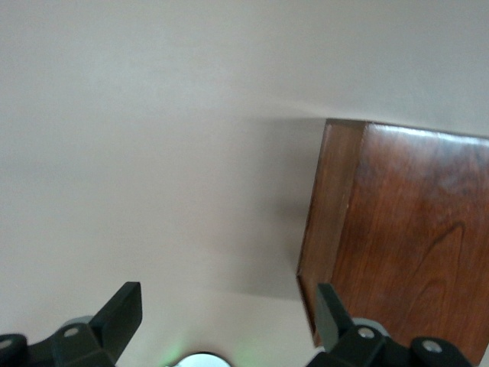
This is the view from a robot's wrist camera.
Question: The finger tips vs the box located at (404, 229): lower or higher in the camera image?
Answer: Lower.

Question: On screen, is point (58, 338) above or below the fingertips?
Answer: Below.

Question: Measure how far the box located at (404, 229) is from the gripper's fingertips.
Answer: 0.330 m.

